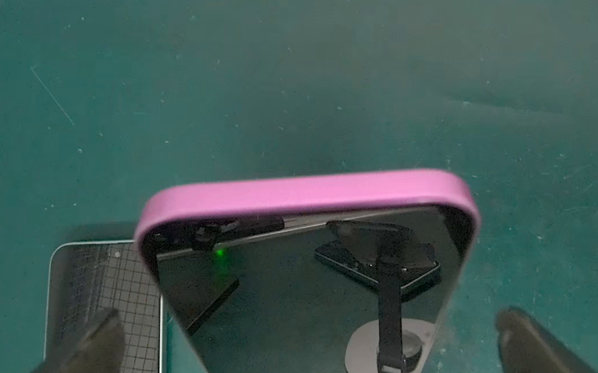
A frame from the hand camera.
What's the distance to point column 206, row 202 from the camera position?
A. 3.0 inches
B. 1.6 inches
A. 3.0 inches
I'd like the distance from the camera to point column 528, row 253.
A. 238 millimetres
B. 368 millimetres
A. 238 millimetres
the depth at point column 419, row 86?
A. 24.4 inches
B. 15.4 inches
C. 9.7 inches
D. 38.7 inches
C. 9.7 inches
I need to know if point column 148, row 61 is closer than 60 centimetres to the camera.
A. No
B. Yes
B. Yes
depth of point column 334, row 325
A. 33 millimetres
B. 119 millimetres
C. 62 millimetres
B. 119 millimetres
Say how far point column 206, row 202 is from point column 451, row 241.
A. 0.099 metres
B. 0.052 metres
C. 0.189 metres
B. 0.052 metres
